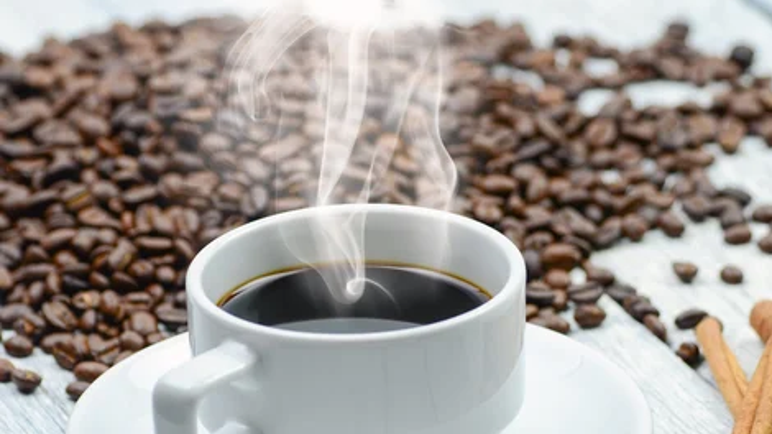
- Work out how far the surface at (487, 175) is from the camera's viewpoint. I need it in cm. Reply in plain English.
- It's about 76.8 cm away.
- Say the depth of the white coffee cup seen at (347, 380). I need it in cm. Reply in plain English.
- Roughly 47.2 cm.
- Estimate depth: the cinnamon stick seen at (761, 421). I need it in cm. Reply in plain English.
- Close to 55.5 cm.
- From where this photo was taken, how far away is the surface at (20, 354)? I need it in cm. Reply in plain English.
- Estimated at 62.4 cm.
